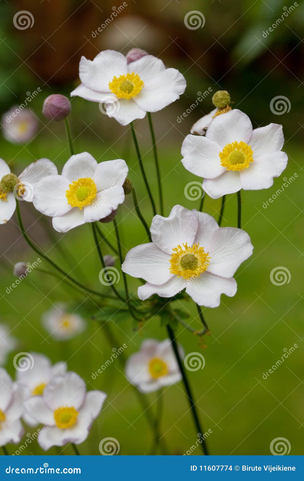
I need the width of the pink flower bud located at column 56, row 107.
1.5 centimeters
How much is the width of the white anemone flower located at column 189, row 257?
6.2 centimeters
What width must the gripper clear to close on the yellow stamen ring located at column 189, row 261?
1.9 centimeters
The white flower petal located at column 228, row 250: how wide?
2.4 centimeters
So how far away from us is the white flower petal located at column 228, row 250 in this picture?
34.6 centimeters
